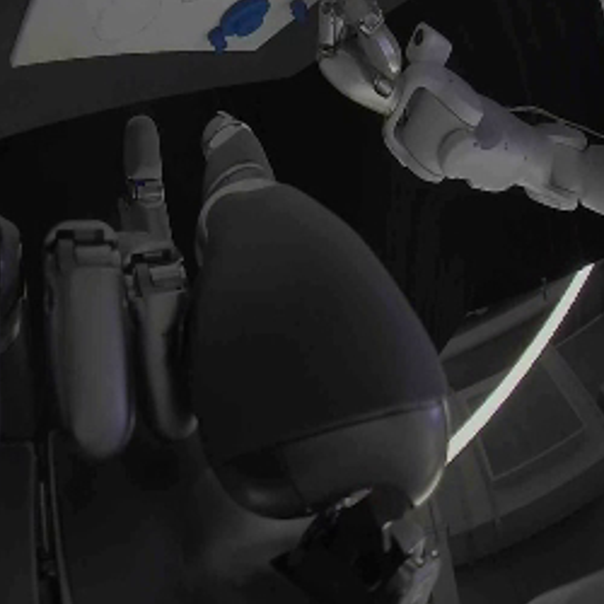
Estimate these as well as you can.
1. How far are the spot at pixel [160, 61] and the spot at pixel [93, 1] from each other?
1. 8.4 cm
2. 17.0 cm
2.
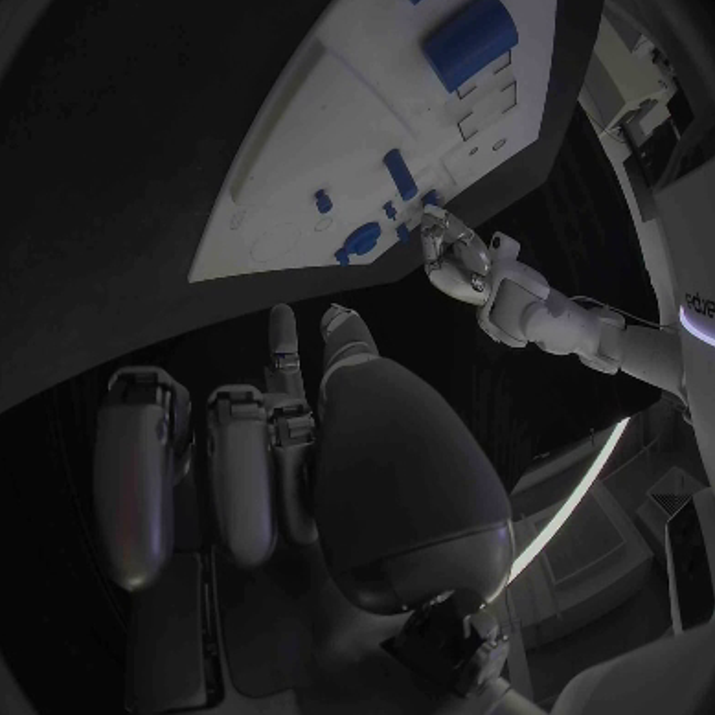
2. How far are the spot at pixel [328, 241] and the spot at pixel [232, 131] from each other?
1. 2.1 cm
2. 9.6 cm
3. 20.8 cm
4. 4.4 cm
3.
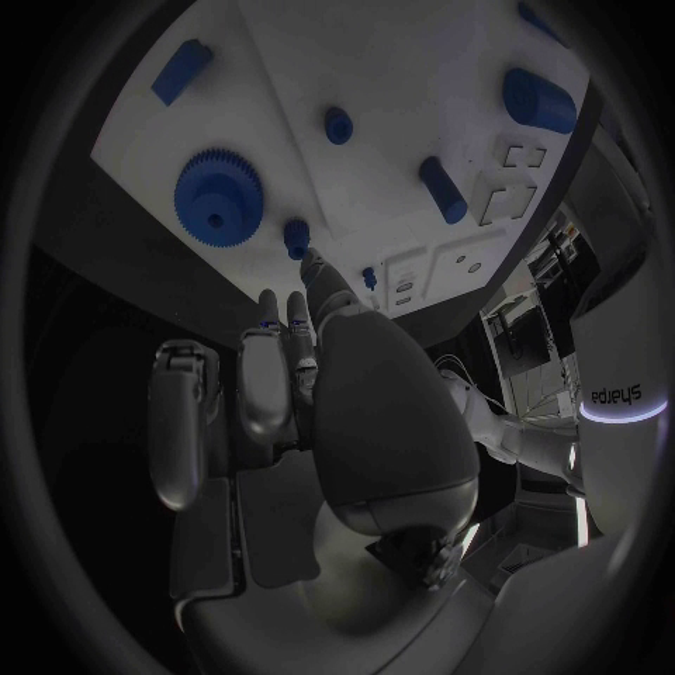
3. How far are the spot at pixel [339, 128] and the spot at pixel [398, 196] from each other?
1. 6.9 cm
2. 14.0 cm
1.
